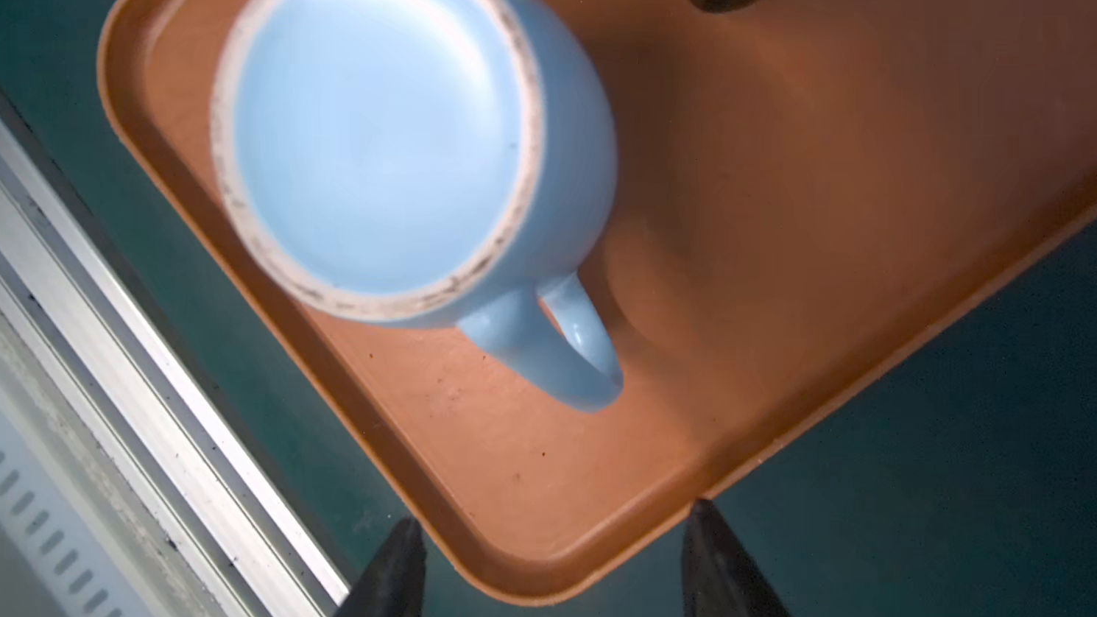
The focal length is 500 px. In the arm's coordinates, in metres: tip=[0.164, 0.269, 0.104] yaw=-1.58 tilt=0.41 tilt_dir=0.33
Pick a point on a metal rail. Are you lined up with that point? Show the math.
Metal rail: pixel (69, 341)
Where the gripper would land: (565, 388)
Gap right in the image: about -0.223 m
Gap up in the image: about 0.007 m
Image right, in the arm's axes = (cos(yaw), sin(yaw)) = (cos(-1.58), sin(-1.58)) = (-0.009, -1.000)
Image up, in the arm's axes = (-sin(yaw), cos(yaw)) = (1.000, -0.009)
Move = gap right * image right + gap up * image up = -0.223 * (-0.009, -1.000) + 0.007 * (1.000, -0.009) = (0.009, 0.223) m
New position = tip + move = (0.164, 0.269) + (0.009, 0.223) = (0.173, 0.492) m
Length of the move = sqrt(0.009^2 + 0.223^2) = 0.223 m
Lined up (within 0.02 m)? 0.223 >= 0.02, so no
